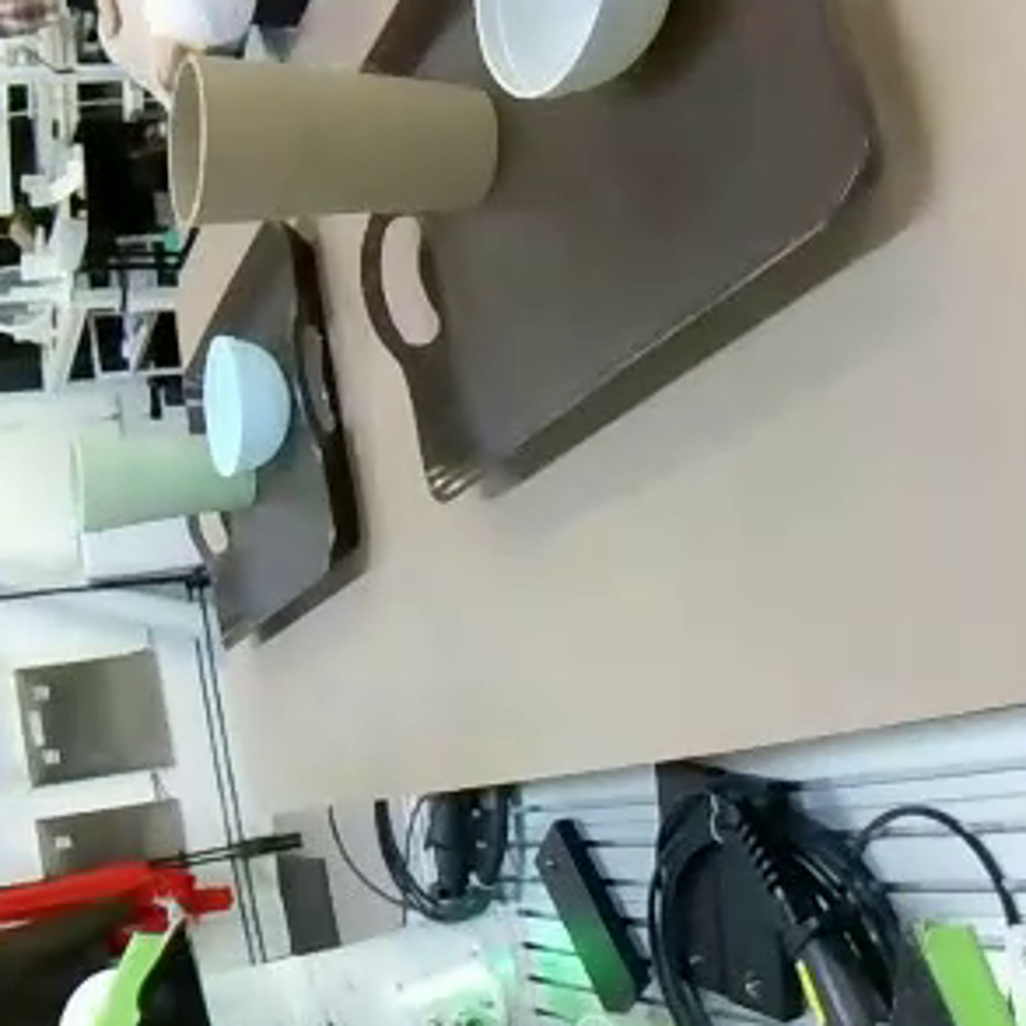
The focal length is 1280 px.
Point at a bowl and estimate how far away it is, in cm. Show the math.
Position in the image: (246, 390)
Opposite edges: (248, 344), (248, 470)
Apparent size = 470 − 344 = 126 px
True size ≈ 9.9 cm
Distance = focal length × true size ÷ apparent size = 1280 × 9.9 ÷ 126 = 100.6 cm
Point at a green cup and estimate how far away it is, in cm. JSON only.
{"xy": [152, 477], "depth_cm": 106.3}
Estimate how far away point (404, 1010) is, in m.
1.084
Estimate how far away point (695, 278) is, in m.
0.509
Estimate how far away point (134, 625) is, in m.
4.654
